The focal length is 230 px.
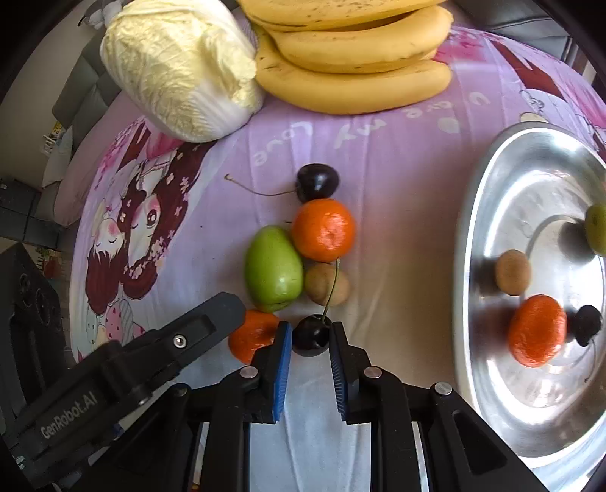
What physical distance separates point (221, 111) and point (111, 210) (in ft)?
0.842

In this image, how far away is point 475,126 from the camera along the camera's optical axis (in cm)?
11.8

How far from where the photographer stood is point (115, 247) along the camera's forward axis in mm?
249

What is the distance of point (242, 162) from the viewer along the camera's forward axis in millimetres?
181

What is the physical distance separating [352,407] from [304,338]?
58mm

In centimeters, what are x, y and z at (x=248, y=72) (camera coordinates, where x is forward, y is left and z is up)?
(10.1, 3.6, 11.9)

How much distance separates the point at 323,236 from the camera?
0.125 meters

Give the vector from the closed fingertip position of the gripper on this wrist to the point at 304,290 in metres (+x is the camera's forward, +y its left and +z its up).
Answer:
(0.016, 0.003, 0.022)

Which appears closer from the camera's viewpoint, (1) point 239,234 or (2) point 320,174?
(2) point 320,174

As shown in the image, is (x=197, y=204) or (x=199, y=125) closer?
(x=199, y=125)

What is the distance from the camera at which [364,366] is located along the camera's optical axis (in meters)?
0.085

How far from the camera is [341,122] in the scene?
15.9 centimetres

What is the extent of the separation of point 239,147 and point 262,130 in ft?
0.086

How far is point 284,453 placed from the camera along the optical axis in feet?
0.432

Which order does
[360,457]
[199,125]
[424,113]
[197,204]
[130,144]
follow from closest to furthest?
[360,457] → [424,113] → [199,125] → [197,204] → [130,144]

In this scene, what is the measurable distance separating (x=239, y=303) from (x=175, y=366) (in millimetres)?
46

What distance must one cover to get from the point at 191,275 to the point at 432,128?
22.9 centimetres

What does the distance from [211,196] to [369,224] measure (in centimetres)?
13.8

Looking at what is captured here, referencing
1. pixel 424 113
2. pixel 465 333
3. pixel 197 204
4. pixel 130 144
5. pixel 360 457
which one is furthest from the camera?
pixel 130 144

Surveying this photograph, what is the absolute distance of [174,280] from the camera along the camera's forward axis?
0.626ft

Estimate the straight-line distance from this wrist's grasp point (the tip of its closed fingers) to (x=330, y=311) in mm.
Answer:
20

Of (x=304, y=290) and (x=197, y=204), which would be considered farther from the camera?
(x=197, y=204)

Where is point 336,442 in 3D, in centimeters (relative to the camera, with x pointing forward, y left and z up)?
(12.2, -2.0, -11.7)

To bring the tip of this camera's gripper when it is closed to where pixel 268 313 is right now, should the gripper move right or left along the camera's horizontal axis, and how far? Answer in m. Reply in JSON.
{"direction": "left", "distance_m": 0.024}

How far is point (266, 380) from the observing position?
76 millimetres

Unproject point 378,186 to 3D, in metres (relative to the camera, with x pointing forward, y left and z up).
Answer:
(0.141, -0.047, 0.053)

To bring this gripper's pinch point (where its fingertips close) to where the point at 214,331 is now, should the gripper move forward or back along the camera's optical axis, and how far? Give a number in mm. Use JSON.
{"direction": "back", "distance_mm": 34}
